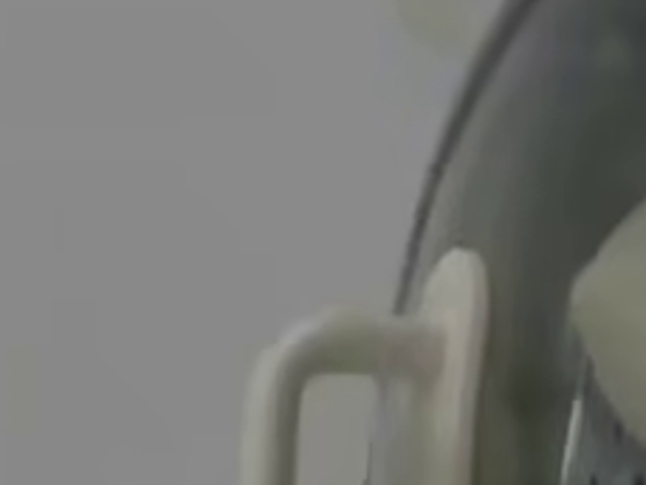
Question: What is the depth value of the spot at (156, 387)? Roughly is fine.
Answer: approximately 21 in

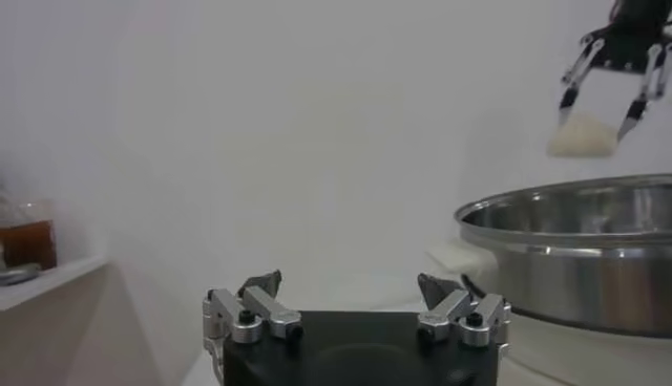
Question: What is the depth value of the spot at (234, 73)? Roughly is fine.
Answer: approximately 25 in

